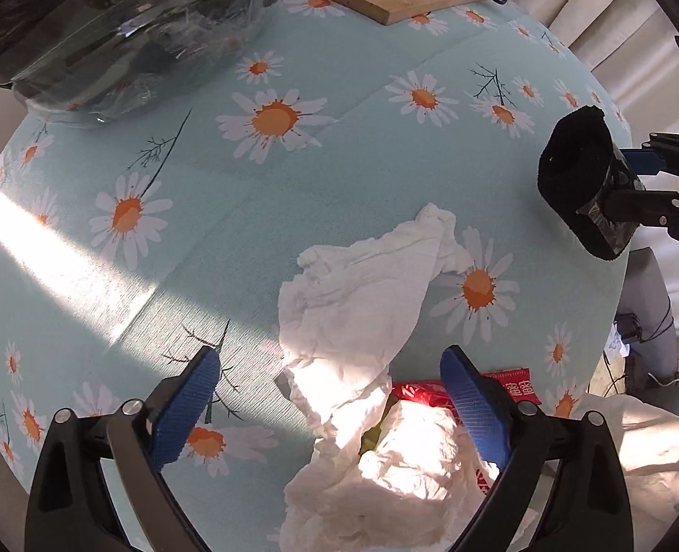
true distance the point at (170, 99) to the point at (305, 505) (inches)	10
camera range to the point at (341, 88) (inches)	6
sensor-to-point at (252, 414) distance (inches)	5
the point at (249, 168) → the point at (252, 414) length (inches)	5
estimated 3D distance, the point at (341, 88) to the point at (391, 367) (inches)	7
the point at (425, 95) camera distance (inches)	6
